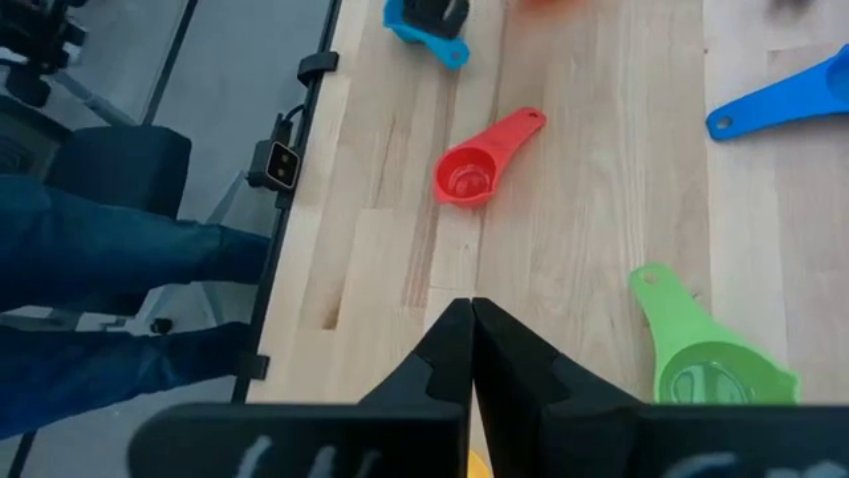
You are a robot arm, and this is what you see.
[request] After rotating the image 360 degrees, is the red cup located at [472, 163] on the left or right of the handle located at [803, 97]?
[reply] left
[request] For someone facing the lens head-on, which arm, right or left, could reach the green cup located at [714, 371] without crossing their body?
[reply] left
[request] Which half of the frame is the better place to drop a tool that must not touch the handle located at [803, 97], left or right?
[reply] left
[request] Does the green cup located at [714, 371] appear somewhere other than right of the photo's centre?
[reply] no
